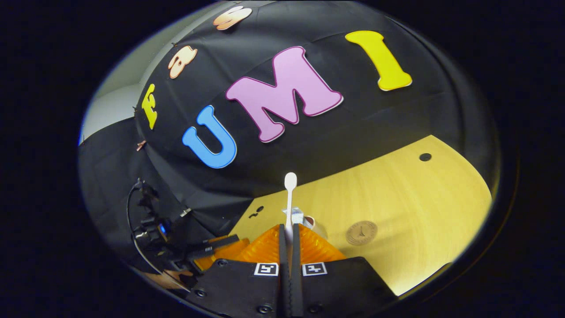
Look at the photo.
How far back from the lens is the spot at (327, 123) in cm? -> 48.5 cm
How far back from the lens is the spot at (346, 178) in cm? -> 57.3 cm
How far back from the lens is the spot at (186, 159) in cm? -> 71.2 cm
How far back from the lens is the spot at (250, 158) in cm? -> 64.8 cm
